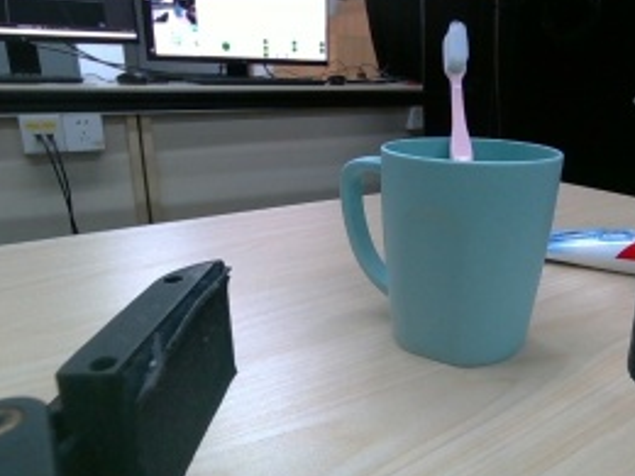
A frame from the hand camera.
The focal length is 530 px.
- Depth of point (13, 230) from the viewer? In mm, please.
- 1294 millimeters.
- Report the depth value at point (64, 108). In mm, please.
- 1206 millimeters.
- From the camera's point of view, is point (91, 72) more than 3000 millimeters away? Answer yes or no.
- No.
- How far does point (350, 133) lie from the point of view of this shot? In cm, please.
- 173.1 centimeters.
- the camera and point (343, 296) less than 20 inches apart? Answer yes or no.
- Yes.
